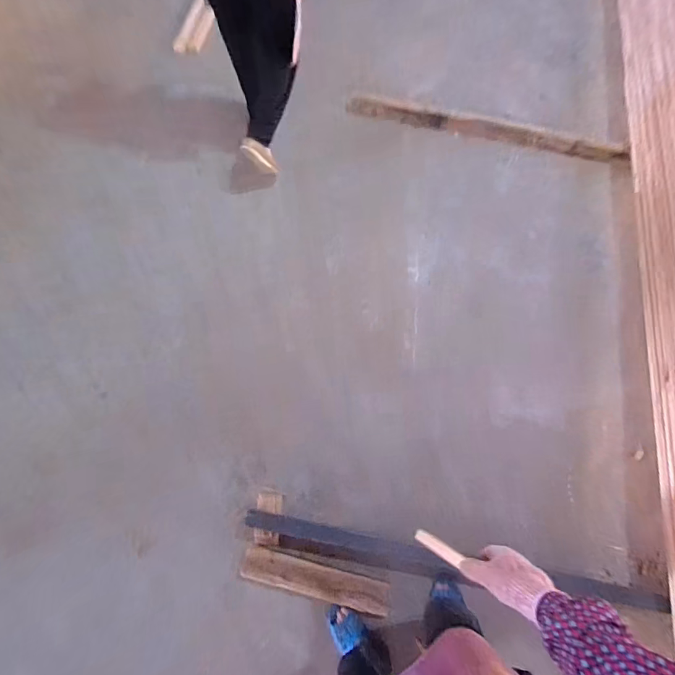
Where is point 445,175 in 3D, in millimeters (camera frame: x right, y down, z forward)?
(448, -674, 1597)

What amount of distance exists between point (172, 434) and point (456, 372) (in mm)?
971

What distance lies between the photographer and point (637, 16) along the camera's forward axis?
5.549 feet

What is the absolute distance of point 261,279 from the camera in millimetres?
1435

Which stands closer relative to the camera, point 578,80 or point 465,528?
point 465,528

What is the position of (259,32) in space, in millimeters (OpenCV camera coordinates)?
(-251, -980, 1236)

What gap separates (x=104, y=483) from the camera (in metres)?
1.138

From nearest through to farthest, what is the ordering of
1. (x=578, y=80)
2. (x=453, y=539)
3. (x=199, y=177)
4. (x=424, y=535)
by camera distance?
(x=424, y=535) → (x=453, y=539) → (x=199, y=177) → (x=578, y=80)

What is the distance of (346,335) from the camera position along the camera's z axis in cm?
137.0

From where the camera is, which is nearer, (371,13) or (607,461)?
(607,461)

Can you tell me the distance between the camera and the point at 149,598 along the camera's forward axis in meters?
1.076

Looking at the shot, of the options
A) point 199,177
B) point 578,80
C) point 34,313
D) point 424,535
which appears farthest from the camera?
point 578,80

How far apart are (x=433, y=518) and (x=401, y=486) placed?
0.414ft

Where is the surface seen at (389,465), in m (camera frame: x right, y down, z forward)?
(0.164, 0.404, 1.210)

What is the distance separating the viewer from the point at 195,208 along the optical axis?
1469mm

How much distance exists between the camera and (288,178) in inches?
58.06

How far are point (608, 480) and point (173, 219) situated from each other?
1.725 m

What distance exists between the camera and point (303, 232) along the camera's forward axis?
4.760 feet

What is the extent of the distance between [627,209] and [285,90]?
4.576ft

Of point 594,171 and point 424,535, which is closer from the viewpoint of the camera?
point 424,535

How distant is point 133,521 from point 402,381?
0.917m

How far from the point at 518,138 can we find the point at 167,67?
145.1cm

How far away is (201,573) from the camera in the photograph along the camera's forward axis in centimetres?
109.7
